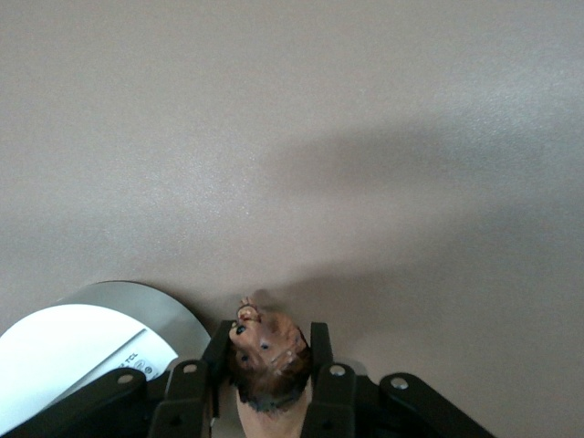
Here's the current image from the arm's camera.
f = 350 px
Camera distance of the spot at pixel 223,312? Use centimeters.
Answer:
20.1 centimeters
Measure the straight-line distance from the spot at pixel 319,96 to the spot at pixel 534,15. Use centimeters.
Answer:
11.0 centimeters
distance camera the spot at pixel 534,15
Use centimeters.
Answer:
17.1 centimeters
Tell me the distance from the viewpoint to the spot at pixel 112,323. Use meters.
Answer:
0.169 meters
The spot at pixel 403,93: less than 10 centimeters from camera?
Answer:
no
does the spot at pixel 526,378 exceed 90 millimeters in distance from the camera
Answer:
yes
